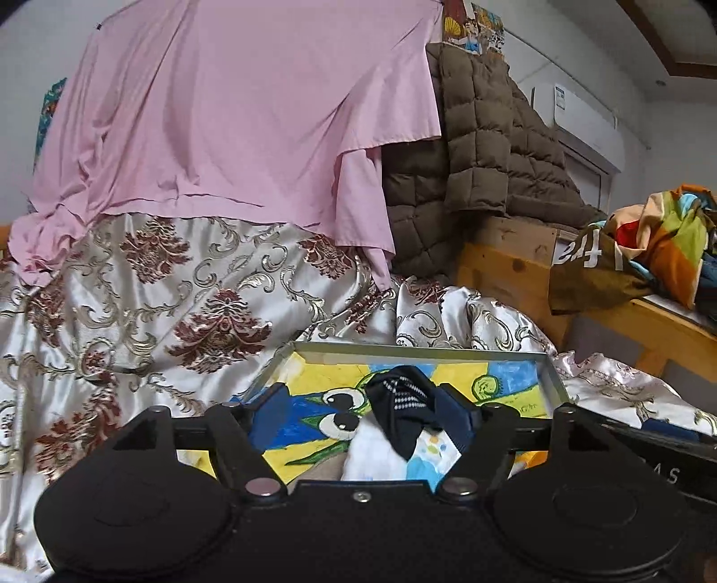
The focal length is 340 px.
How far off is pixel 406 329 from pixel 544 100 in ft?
4.873

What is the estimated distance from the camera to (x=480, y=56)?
0.692m

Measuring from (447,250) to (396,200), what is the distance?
18.0 cm

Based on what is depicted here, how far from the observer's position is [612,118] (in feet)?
5.091

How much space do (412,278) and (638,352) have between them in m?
0.510

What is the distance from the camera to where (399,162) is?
0.770 m

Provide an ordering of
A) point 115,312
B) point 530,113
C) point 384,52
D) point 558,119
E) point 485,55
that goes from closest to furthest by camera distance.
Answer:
point 115,312 < point 485,55 < point 530,113 < point 384,52 < point 558,119

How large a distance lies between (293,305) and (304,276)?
0.238ft

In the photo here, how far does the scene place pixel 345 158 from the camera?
745 mm

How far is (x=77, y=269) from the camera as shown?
1.492 feet

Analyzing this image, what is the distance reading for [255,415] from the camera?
10.7 centimetres

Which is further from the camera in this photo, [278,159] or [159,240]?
[278,159]

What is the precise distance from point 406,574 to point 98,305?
1.912 ft

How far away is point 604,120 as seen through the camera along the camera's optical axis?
130.0 centimetres

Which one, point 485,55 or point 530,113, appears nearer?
point 485,55

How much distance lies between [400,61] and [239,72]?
19.42 inches

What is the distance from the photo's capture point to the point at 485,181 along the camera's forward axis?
611 mm

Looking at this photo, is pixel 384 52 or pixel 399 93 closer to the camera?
pixel 399 93

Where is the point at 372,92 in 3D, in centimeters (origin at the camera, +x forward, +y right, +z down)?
(75.1, 2.5, -57.3)

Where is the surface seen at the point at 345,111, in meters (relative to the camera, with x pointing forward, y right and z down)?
(0.877, -0.051, -0.589)

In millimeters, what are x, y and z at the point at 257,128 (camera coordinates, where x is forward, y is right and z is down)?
(871, -318, -547)

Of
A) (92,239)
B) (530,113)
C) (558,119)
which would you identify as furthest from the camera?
(558,119)

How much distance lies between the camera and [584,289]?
0.440 meters
